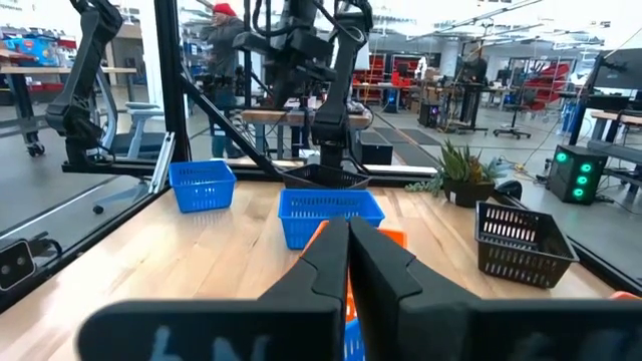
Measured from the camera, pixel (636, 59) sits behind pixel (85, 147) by 7.2 ft.
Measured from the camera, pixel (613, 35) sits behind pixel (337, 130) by 10.6 ft.
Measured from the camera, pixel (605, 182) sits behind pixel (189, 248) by 8.6 ft.
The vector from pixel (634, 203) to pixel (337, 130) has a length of 11.9 ft.
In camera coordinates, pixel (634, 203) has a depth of 9.6 ft.
